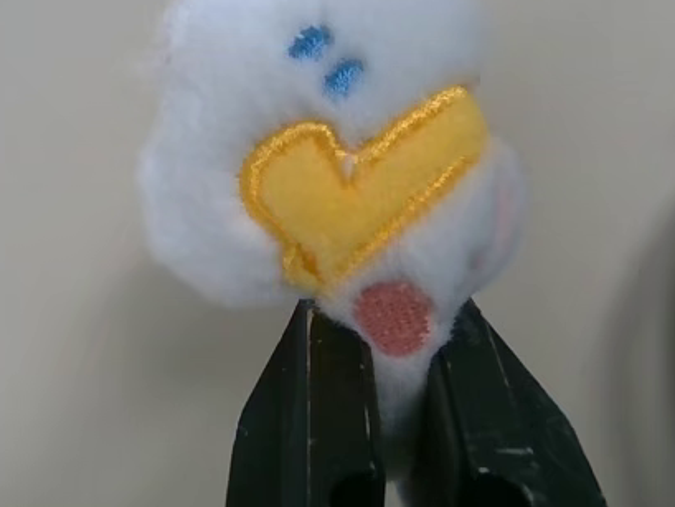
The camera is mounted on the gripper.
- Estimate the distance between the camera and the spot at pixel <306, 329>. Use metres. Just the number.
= 0.075
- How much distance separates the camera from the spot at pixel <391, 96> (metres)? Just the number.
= 0.076
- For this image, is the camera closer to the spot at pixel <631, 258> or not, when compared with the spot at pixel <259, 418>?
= No
